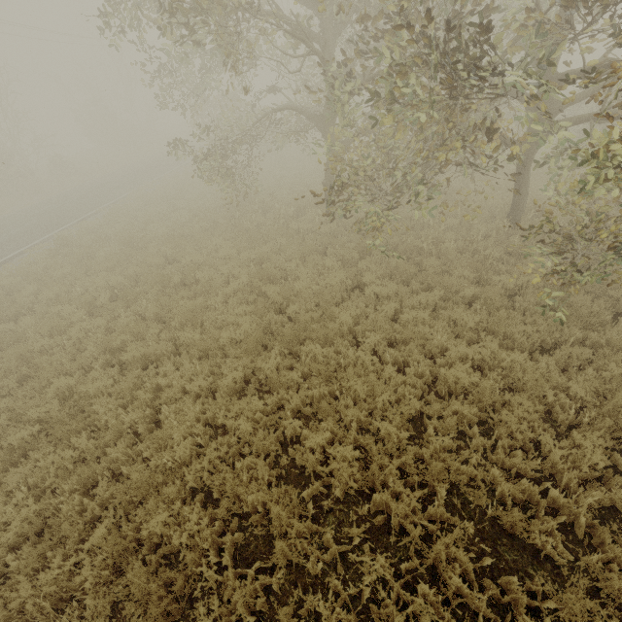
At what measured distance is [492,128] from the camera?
5.60m

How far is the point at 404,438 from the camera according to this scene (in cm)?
524

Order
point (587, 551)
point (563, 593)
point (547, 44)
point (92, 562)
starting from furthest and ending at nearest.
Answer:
point (547, 44) > point (92, 562) > point (587, 551) > point (563, 593)

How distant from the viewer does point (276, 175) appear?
19.9 meters

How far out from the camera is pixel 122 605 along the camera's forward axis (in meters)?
4.12

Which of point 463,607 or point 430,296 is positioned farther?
point 430,296

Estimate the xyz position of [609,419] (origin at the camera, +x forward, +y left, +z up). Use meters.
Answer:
(4.67, -4.49, -1.63)

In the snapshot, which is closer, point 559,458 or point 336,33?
point 559,458

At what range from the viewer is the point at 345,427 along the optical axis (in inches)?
227

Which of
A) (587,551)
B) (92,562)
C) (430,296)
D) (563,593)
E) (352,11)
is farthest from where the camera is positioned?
(352,11)

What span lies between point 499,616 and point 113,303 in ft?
35.2

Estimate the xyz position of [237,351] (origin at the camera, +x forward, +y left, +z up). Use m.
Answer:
(7.23, 1.71, -0.94)

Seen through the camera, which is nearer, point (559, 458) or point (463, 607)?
point (463, 607)

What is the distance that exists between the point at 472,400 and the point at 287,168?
19.2 meters

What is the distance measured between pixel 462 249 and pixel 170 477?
9.76m

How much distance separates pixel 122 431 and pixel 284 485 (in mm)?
3464

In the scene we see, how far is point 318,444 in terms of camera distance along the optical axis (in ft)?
17.2

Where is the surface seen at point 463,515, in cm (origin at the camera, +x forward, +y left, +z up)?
(445, -218, -293)

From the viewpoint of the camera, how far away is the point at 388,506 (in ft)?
14.8

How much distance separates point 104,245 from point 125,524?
12.7 m

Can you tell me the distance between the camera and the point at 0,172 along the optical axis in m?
23.6

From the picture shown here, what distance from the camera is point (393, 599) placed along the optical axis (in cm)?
369
